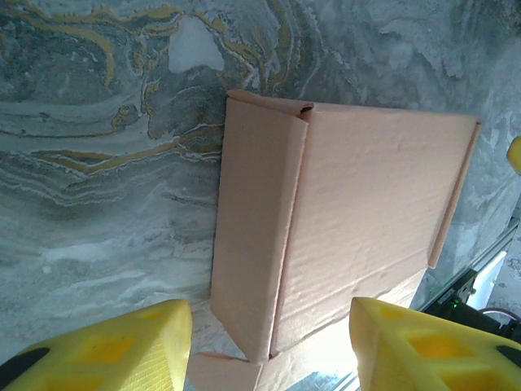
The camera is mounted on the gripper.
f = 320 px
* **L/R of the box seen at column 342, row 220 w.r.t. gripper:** Right
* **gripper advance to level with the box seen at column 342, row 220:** 4.2 cm
